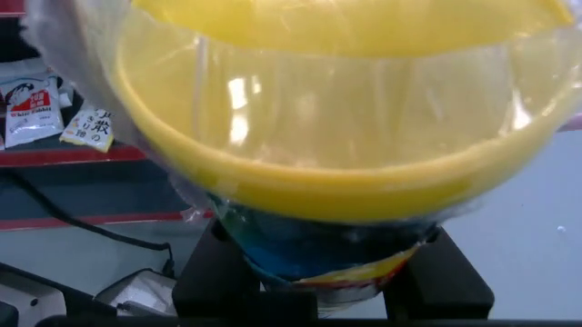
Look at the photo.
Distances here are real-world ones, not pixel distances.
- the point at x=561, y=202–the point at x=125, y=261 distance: 178 centimetres
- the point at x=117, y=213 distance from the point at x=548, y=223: 171 centimetres
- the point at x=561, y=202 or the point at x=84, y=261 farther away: the point at x=561, y=202
